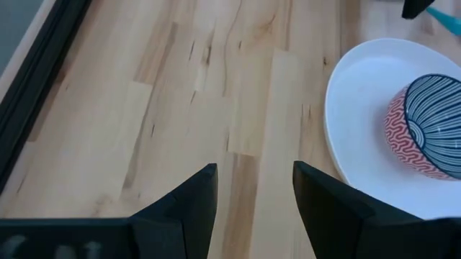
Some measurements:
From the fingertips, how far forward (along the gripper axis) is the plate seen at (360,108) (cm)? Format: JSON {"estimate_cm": 19.8}
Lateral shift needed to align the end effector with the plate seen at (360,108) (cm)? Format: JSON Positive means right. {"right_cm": 15.5}
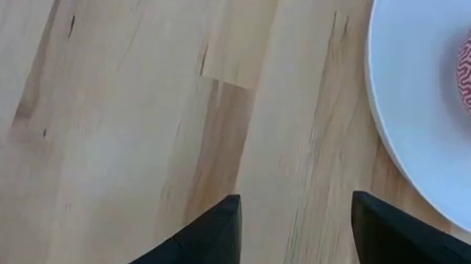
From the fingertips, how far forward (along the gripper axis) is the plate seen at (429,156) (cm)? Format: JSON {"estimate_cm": 14.8}
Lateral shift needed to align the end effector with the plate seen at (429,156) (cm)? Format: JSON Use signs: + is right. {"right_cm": 11.7}
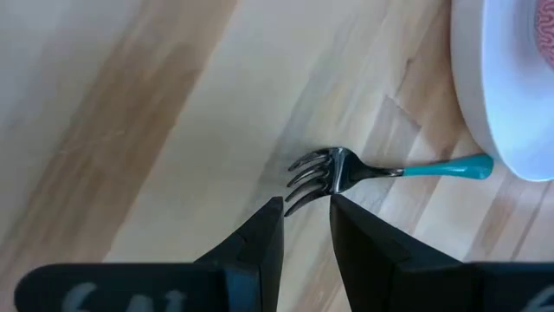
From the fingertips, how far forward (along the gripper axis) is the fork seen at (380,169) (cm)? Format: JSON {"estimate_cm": 5.4}
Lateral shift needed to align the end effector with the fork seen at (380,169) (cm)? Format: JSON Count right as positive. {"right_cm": 4.8}
